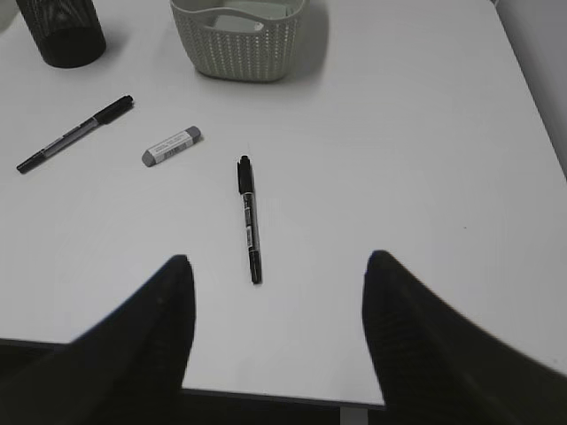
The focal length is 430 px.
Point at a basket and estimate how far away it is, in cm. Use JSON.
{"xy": [240, 40], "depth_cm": 46.9}
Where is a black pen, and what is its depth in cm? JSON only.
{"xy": [249, 218], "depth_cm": 39.6}
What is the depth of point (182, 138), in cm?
45.1
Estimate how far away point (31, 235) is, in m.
0.387
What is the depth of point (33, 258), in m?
0.375
